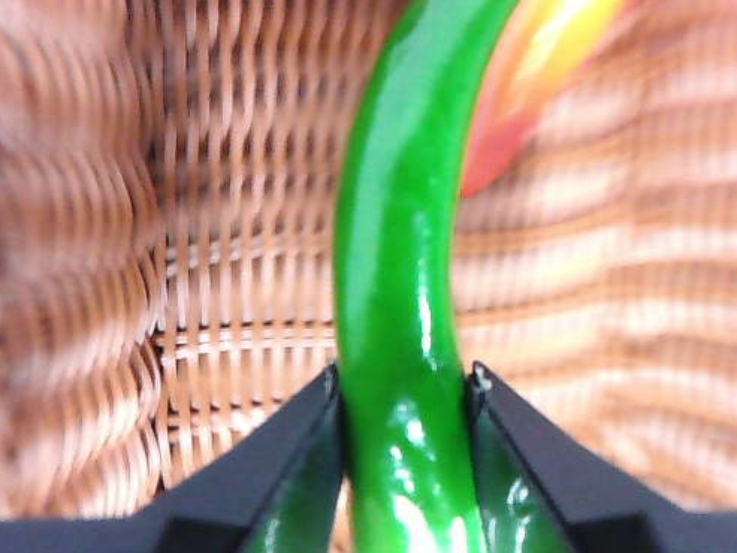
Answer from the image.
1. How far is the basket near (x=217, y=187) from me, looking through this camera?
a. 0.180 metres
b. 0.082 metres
a
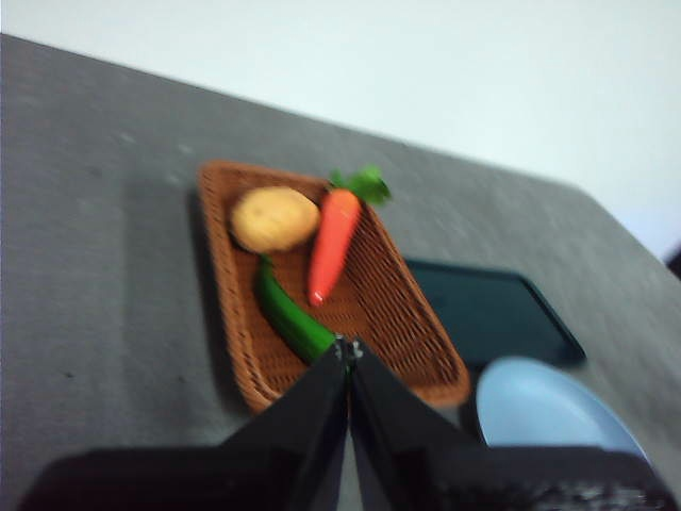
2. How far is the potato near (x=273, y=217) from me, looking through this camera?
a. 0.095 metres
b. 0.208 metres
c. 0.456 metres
c
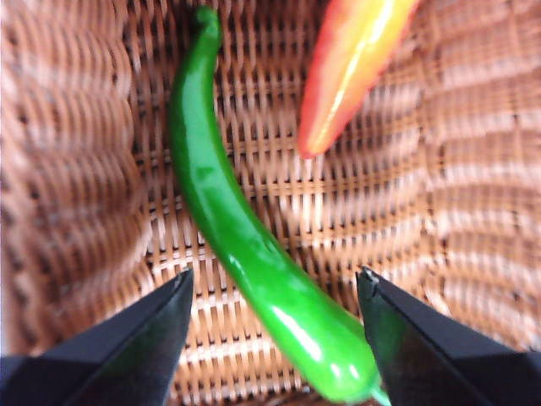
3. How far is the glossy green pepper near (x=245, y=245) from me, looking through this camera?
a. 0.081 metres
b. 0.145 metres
b
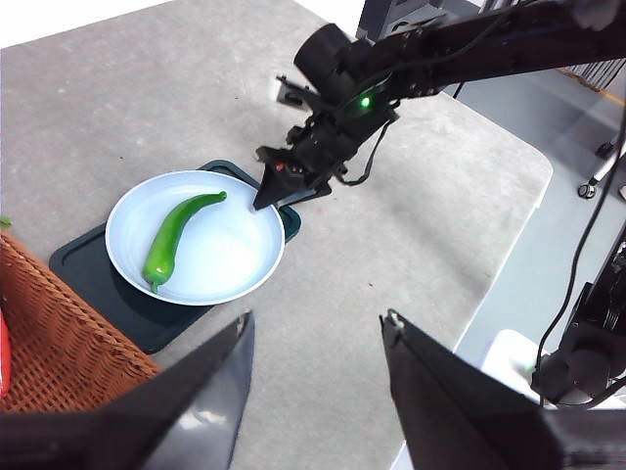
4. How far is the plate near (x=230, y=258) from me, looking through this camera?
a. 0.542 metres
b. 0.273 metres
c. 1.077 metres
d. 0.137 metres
a
